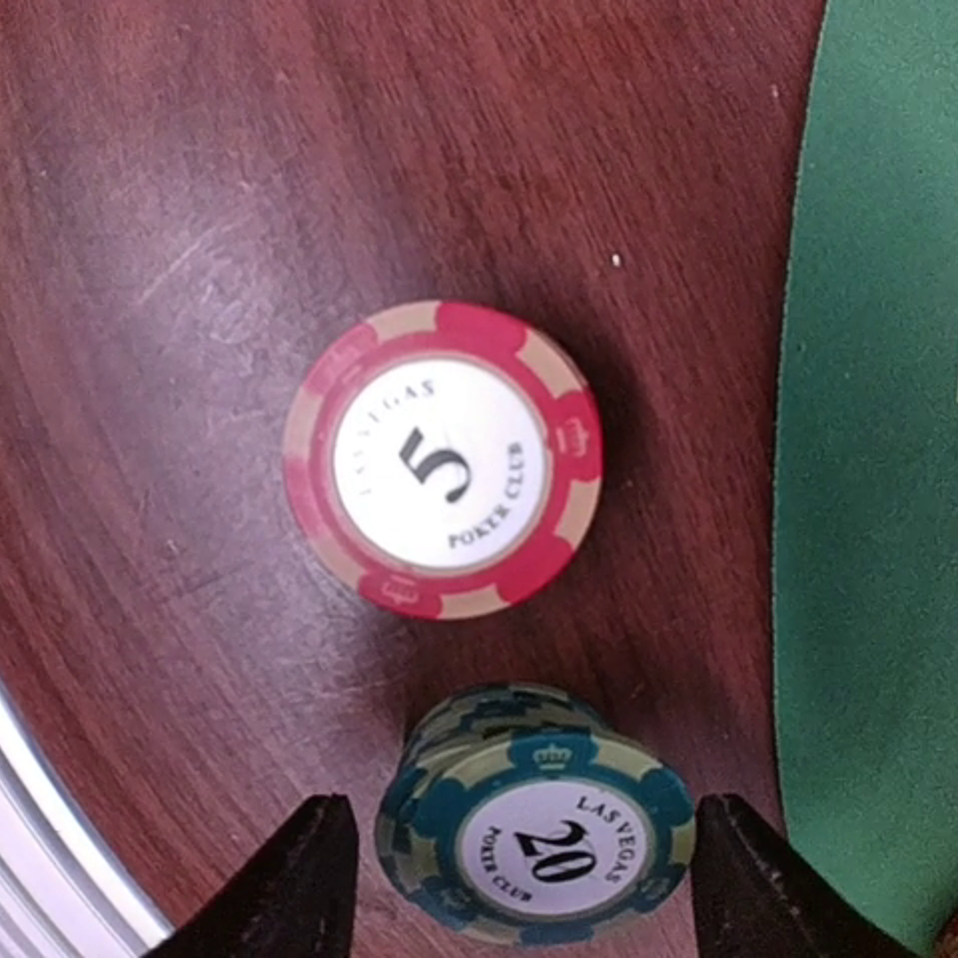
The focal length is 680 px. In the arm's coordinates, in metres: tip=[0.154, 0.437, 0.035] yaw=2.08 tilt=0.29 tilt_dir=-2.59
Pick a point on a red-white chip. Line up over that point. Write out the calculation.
Red-white chip: pixel (444, 448)
Spot straight below the gripper: (523, 837)
Gap right in the picture ≈ -0.009 m
Gap up in the picture ≈ 0.059 m
Picture right, in the arm's axes = (cos(yaw), sin(yaw)) = (cos(2.08), sin(2.08)) = (-0.487, 0.873)
Picture up, in the arm's axes = (-sin(yaw), cos(yaw)) = (-0.873, -0.487)
Move = gap right × picture right + gap up × picture up = -0.009 × (-0.487, 0.873) + 0.059 × (-0.873, -0.487) = (-0.047, -0.037) m
Target = tip + move = (0.154, 0.437) + (-0.047, -0.037) = (0.107, 0.400) m
Distance to move = √((-0.047)² + (-0.037)²) = 0.060 m
Lined up to begin with (within 0.02 m)? 0.060 ≥ 0.02, so no
